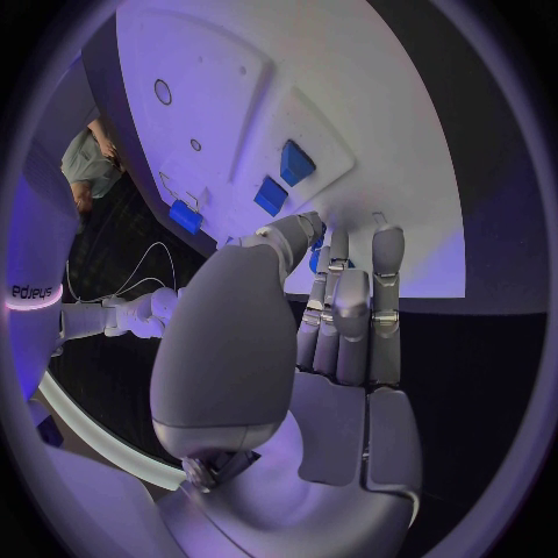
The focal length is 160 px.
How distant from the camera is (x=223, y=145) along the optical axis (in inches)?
4.21

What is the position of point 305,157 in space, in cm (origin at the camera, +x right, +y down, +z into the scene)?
(1.5, -6.2, 8.8)

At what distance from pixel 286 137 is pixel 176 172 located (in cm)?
16.5

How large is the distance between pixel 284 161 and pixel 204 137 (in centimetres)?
8.2

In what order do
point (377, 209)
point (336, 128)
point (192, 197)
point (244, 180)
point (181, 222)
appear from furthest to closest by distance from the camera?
point (181, 222)
point (192, 197)
point (244, 180)
point (377, 209)
point (336, 128)

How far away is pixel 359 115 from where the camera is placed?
0.198 feet

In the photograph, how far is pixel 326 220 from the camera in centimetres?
13.8

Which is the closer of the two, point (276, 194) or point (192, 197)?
point (276, 194)

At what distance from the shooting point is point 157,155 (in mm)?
158

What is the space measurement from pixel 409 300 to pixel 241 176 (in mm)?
247

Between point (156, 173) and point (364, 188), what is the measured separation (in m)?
0.33

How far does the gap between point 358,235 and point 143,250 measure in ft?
5.16

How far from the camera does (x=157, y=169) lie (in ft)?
0.63

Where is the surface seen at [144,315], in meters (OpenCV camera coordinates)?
(-0.373, 0.078, 0.331)

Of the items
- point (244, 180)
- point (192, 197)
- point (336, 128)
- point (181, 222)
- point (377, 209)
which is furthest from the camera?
point (181, 222)

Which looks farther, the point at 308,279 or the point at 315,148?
the point at 308,279

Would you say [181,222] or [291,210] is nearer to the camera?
[291,210]

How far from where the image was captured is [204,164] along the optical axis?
0.450 ft

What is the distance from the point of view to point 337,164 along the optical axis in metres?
0.08

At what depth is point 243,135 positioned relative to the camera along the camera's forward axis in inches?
3.84

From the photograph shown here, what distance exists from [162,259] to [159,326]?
1084 millimetres

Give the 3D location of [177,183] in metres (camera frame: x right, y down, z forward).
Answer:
(-0.138, -0.103, 0.167)

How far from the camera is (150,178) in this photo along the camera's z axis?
241mm
